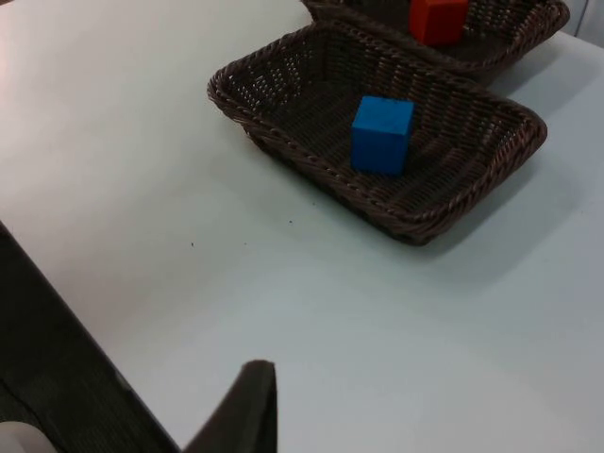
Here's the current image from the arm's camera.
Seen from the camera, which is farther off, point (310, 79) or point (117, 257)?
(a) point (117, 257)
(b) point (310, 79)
b
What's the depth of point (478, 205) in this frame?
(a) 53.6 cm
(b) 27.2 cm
a
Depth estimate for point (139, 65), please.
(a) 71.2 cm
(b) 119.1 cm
a
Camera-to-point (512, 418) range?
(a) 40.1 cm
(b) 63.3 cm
a
